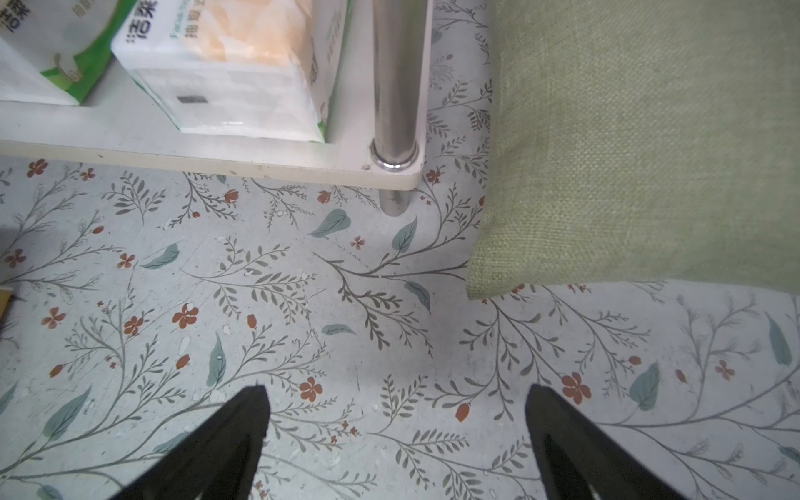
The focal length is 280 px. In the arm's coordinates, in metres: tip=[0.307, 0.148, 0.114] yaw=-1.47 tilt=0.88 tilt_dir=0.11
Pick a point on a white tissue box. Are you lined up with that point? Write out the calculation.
White tissue box: pixel (234, 65)
Where the gripper would land if lowered straight down: (398, 391)
Error right in the image ≈ -0.076 m
Error up in the image ≈ 0.130 m
Image right, in the arm's axes = (cos(yaw), sin(yaw)) = (cos(-1.47), sin(-1.47)) = (0.101, -0.995)
Image up, in the arm's axes = (-sin(yaw), cos(yaw)) = (0.995, 0.101)
Move = error right × image right + error up × image up = -0.076 × (0.101, -0.995) + 0.130 × (0.995, 0.101) = (0.122, 0.089) m
Goal = tip + move = (0.307, 0.148) + (0.122, 0.089) = (0.429, 0.237) m
Length of the move = √(0.122² + 0.089²) = 0.151 m
Lined up (within 0.02 m)? 0.151 ≥ 0.02, so no
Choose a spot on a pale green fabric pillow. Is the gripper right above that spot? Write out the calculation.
Pale green fabric pillow: pixel (646, 160)
Where the gripper would land if lowered straight down: (398, 391)
Error right in the image ≈ 0.113 m
Error up in the image ≈ 0.095 m
Image right, in the arm's axes = (cos(yaw), sin(yaw)) = (cos(-1.47), sin(-1.47)) = (0.101, -0.995)
Image up, in the arm's axes = (-sin(yaw), cos(yaw)) = (0.995, 0.101)
Move = error right × image right + error up × image up = 0.113 × (0.101, -0.995) + 0.095 × (0.995, 0.101) = (0.106, -0.103) m
Goal = tip + move = (0.307, 0.148) + (0.106, -0.103) = (0.413, 0.045) m
Length of the move = √(0.106² + (-0.103)²) = 0.148 m
Lined up (within 0.02 m)? 0.148 ≥ 0.02, so no
